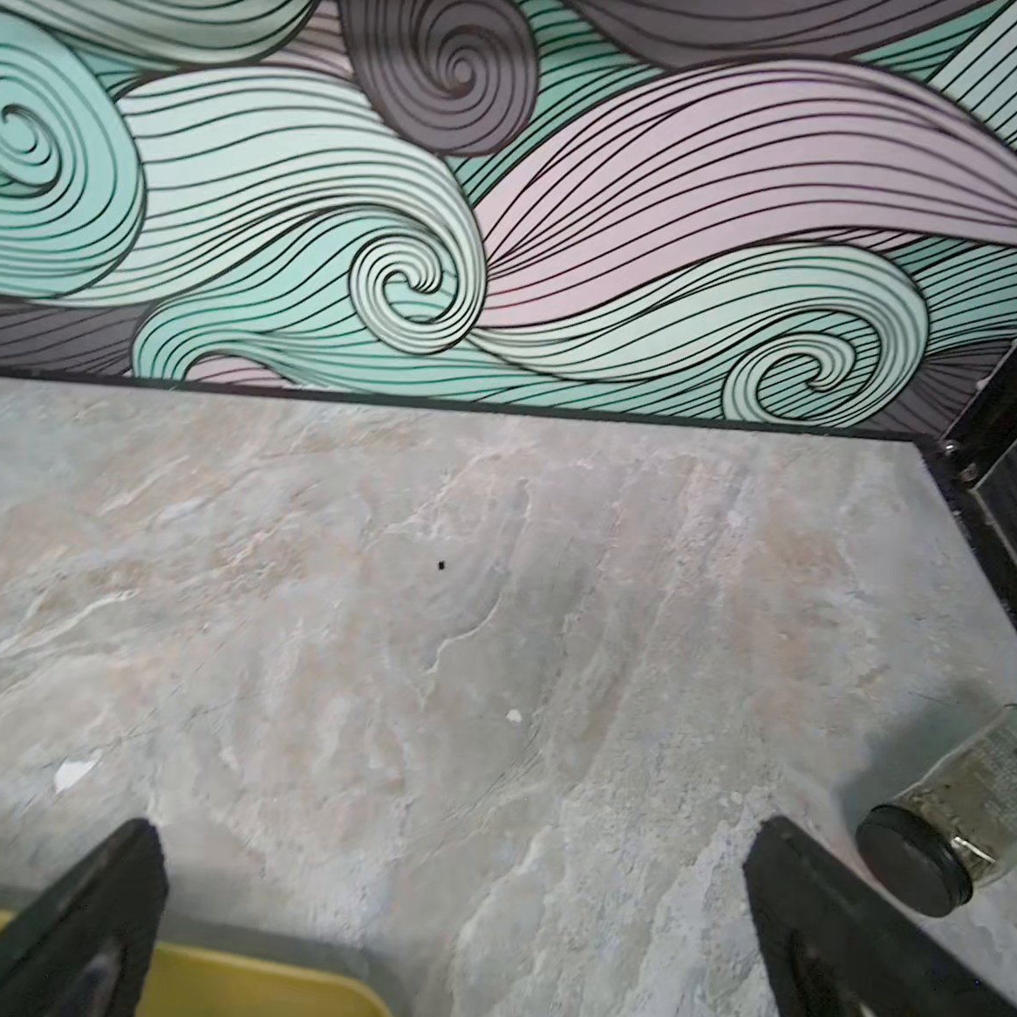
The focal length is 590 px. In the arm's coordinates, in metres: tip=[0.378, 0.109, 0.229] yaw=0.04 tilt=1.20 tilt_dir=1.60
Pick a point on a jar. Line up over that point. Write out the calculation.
Jar: pixel (947, 837)
Spot straight below the gripper: (442, 999)
Offset right in the picture ~ 0.225 m
Offset up in the picture ~ 0.047 m
Picture right, in the arm's axes = (cos(yaw), sin(yaw)) = (cos(0.04), sin(0.04)) = (0.999, 0.040)
Picture up, in the arm's axes = (-sin(yaw), cos(yaw)) = (-0.040, 0.999)
Move = offset right * picture right + offset up * picture up = 0.225 * (0.999, 0.040) + 0.047 * (-0.040, 0.999) = (0.223, 0.056) m
Target = tip + move = (0.378, 0.109) + (0.223, 0.056) = (0.601, 0.165) m
Distance to move = sqrt(0.223**2 + 0.056**2) = 0.230 m
Lined up before moving (within 0.02 m)? 0.230 >= 0.02, so no
